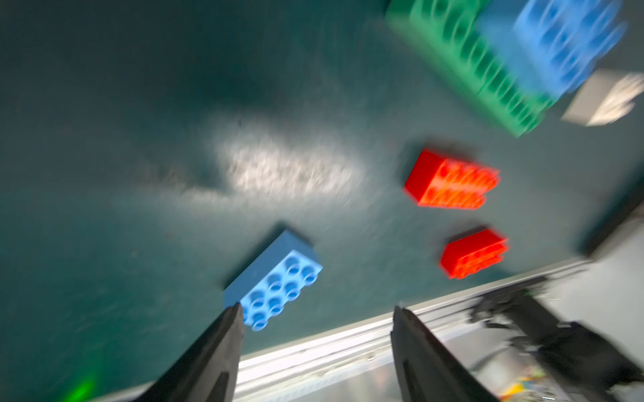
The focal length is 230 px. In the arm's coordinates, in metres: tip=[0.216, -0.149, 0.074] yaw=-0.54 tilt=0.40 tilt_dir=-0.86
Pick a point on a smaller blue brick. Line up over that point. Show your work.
Smaller blue brick: at (285, 270)
Where the gripper would land: (281, 223)
Offset right in the picture ~ -0.004 m
Offset up in the picture ~ -0.019 m
Picture right, in the arm's axes = (cos(yaw), sin(yaw)) = (cos(-0.54), sin(-0.54)) = (0.858, -0.514)
Picture up, in the arm's axes = (-sin(yaw), cos(yaw)) = (0.514, 0.858)
Move = offset right * picture right + offset up * picture up = -0.004 * (0.858, -0.514) + (-0.019) * (0.514, 0.858) = (-0.013, -0.014) m
Target = tip + move = (0.216, -0.149) + (-0.013, -0.014) = (0.203, -0.163) m
Distance to move = sqrt((-0.013)**2 + (-0.014)**2) = 0.019 m
Lined up already (within 0.02 m)? 0.019 < 0.02, so yes
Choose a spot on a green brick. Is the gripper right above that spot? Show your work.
Green brick: at (434, 24)
Where the gripper would land: (281, 223)
Offset right in the picture ~ 0.071 m
Offset up in the picture ~ 0.099 m
Picture right, in the arm's axes = (cos(yaw), sin(yaw)) = (cos(-0.54), sin(-0.54)) = (0.858, -0.514)
Picture up, in the arm's axes = (-sin(yaw), cos(yaw)) = (0.514, 0.858)
Move = offset right * picture right + offset up * picture up = 0.071 * (0.858, -0.514) + 0.099 * (0.514, 0.858) = (0.112, 0.048) m
Target = tip + move = (0.216, -0.149) + (0.112, 0.048) = (0.328, -0.101) m
Distance to move = sqrt(0.112**2 + 0.048**2) = 0.122 m
Lined up (within 0.02 m)? 0.122 >= 0.02, so no
